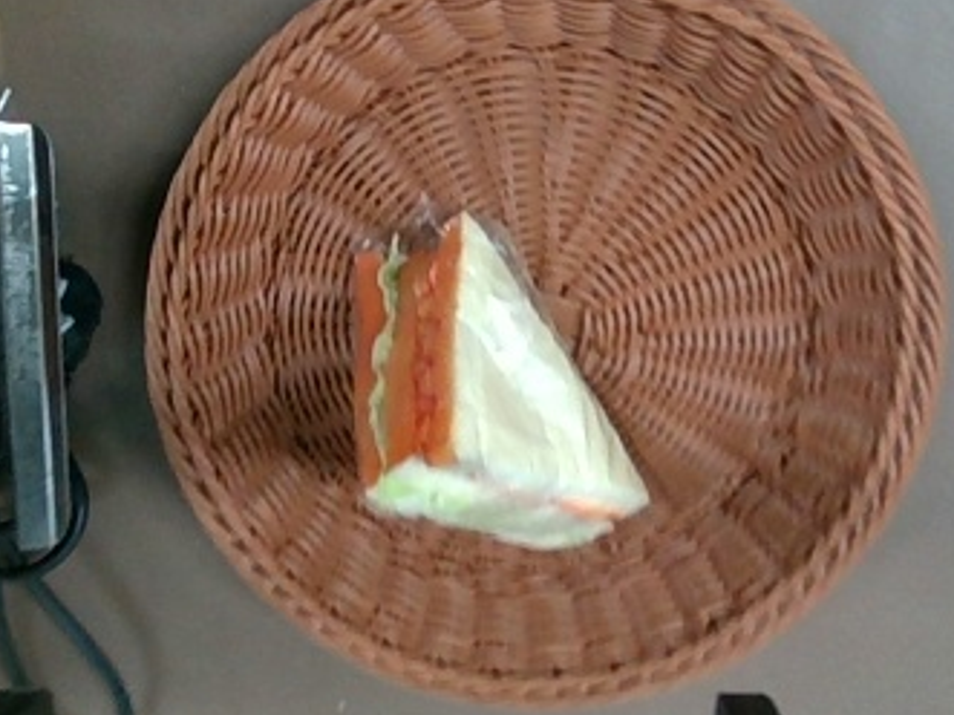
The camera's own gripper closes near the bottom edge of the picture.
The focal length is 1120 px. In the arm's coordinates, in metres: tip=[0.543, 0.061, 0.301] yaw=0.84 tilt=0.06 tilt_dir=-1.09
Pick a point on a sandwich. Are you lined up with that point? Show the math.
Sandwich: pixel (485, 399)
Spot straight below the gripper: (447, 380)
Gap right in the image ≈ 0.012 m
Gap up in the image ≈ -0.008 m
Image right, in the arm's axes = (cos(yaw), sin(yaw)) = (cos(0.84), sin(0.84)) = (0.667, 0.745)
Image up, in the arm's axes = (-sin(yaw), cos(yaw)) = (-0.745, 0.667)
Move = gap right · image right + gap up · image up = 0.012 · (0.667, 0.745) + (-0.008) · (-0.745, 0.667) = (0.014, 0.004) m
Goal = tip + move = (0.543, 0.061) + (0.014, 0.004) = (0.557, 0.065) m
Distance to move = √(0.014² + 0.004²) = 0.015 m
Lined up (within 0.02 m)? 0.015 < 0.02, so yes
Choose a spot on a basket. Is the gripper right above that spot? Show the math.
Basket: pixel (759, 220)
Spot straight below the gripper: (447, 380)
Gap right in the image ≈ 0.118 m
Gap up in the image ≈ 0.039 m
Image right, in the arm's axes = (cos(yaw), sin(yaw)) = (cos(0.84), sin(0.84)) = (0.667, 0.745)
Image up, in the arm's axes = (-sin(yaw), cos(yaw)) = (-0.745, 0.667)
Move = gap right · image right + gap up · image up = 0.118 · (0.667, 0.745) + 0.039 · (-0.745, 0.667) = (0.050, 0.114) m
Goal = tip + move = (0.543, 0.061) + (0.050, 0.114) = (0.593, 0.175) m
Distance to move = √(0.050² + 0.114²) = 0.124 m
Lined up (within 0.02 m)? 0.124 ≥ 0.02, so no
